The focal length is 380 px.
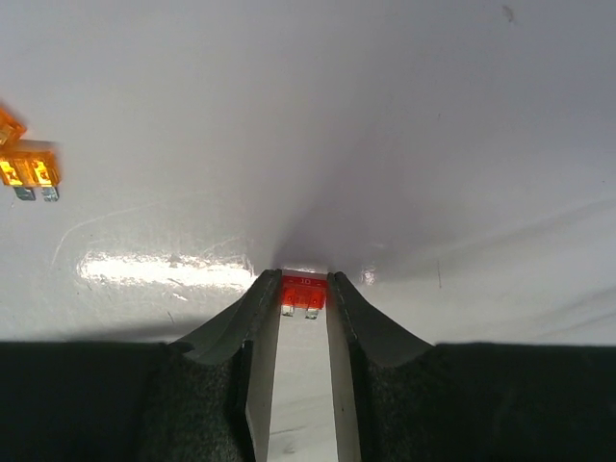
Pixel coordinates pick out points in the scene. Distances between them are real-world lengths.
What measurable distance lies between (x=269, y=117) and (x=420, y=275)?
0.085 metres

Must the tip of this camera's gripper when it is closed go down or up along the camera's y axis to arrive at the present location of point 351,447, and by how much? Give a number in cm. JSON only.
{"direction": "down", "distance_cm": 2.6}

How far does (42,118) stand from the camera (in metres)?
0.127

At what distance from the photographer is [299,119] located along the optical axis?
0.419 ft

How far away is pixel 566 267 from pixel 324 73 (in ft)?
0.403

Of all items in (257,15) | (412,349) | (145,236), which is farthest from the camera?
(145,236)

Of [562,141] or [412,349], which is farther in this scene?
[562,141]

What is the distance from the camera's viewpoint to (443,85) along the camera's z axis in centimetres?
12.3

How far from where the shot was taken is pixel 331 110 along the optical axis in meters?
0.126

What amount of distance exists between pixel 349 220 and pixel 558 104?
0.081m

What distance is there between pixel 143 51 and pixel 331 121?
64 mm

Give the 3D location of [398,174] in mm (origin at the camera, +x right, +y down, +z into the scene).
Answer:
(32, -21, 136)

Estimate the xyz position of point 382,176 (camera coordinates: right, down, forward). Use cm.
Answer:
(2.6, -2.0, 13.6)

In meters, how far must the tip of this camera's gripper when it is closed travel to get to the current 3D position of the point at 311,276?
0.007

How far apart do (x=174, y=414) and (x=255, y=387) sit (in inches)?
1.39

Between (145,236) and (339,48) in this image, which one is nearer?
(339,48)

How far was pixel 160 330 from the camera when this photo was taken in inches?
6.51

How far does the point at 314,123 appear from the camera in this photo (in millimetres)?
128

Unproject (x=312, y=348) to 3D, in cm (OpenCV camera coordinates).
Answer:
(0.1, 5.2, 17.0)

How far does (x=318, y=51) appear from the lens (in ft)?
0.390

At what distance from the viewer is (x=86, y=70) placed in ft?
0.396

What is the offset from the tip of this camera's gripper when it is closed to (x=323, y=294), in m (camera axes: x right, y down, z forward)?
(0.011, 0.006, 0.001)

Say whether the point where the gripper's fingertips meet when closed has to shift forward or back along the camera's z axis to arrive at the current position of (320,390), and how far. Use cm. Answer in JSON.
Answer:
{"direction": "forward", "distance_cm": 3.1}

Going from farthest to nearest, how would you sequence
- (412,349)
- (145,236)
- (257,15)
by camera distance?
(145,236)
(257,15)
(412,349)

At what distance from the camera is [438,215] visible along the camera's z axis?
0.143 m

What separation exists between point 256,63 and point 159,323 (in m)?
0.114

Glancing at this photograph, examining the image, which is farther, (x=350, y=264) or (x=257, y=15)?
(x=350, y=264)
